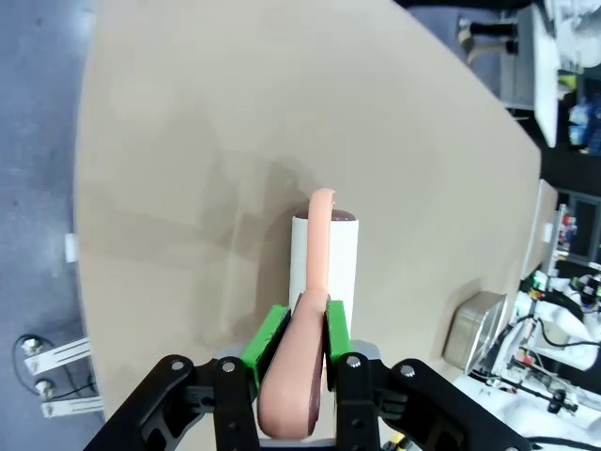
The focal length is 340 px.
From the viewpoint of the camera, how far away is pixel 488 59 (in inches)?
103.51

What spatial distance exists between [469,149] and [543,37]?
0.974m

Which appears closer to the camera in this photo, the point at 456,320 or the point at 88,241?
the point at 88,241

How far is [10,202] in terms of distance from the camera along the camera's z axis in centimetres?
65.9

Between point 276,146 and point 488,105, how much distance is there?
42.5 cm

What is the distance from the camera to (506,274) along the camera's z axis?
2.540 feet

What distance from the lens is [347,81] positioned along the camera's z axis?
24.5 cm

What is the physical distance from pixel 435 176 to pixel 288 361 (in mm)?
321

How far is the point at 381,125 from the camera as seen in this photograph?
0.284m

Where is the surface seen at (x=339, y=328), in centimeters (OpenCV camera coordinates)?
(1.6, 3.8, 13.0)

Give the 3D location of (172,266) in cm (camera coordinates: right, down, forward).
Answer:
(-7.3, 2.1, 18.6)

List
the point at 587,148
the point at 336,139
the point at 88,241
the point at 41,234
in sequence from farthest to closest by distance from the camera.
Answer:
the point at 587,148 → the point at 41,234 → the point at 336,139 → the point at 88,241

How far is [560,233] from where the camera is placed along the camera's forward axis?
3.422 meters

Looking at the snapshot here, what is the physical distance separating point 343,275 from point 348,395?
0.392ft

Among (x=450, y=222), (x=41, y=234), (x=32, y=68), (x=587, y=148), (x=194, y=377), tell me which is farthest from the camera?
(x=587, y=148)

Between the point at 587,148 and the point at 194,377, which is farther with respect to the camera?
the point at 587,148

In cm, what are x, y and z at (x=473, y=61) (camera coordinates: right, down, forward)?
(148.2, -143.7, 239.7)

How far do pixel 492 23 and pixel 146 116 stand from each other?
308.6 cm

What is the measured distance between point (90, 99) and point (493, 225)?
0.655 m

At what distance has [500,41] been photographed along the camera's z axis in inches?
89.87

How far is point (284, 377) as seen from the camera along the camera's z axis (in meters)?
0.109

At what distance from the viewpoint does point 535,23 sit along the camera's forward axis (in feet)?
2.558

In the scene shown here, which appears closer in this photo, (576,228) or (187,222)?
(187,222)
